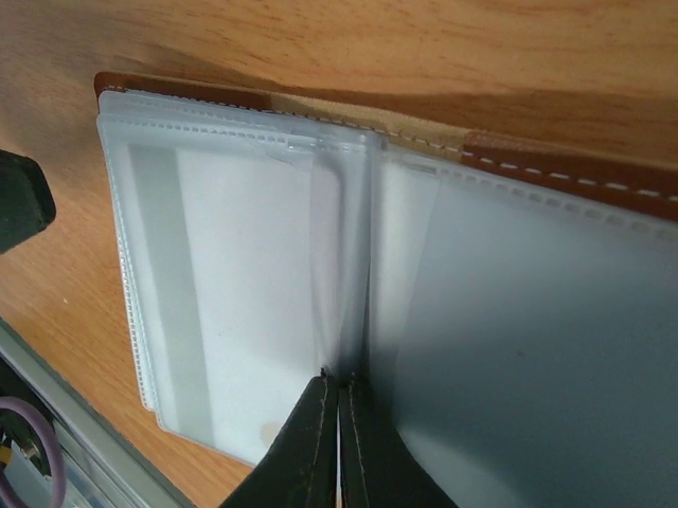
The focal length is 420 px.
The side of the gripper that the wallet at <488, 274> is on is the right.
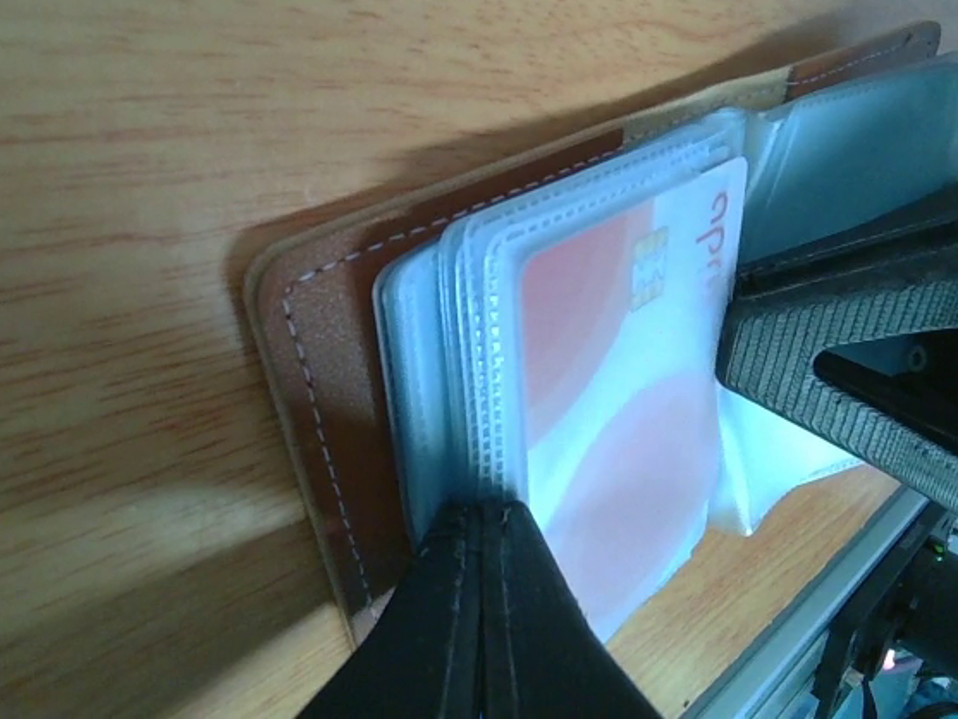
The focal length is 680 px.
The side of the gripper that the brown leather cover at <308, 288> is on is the left.
